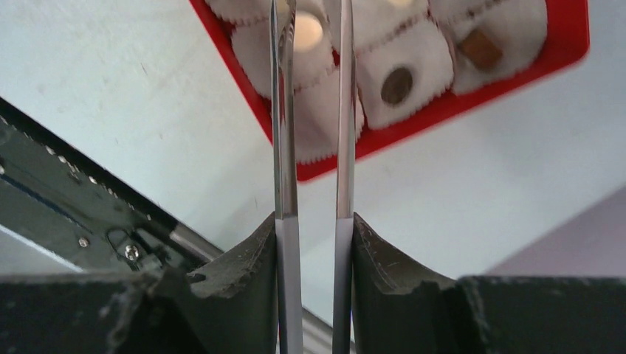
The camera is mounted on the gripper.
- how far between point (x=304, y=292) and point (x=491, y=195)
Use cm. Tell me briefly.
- Straight-line distance, point (x=304, y=292) to point (x=491, y=195): 25.8 centimetres.
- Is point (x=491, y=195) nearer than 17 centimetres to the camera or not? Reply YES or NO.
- NO
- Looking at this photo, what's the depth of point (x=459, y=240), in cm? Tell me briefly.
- Looking through the camera, point (x=459, y=240) is about 38.8 centimetres away.
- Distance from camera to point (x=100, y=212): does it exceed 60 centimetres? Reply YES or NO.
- NO
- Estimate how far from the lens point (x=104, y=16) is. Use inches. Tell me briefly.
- Point (x=104, y=16) has a depth from the camera of 10.4 inches.
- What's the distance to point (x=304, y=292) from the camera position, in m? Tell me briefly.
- Point (x=304, y=292) lies at roughly 0.418 metres from the camera.
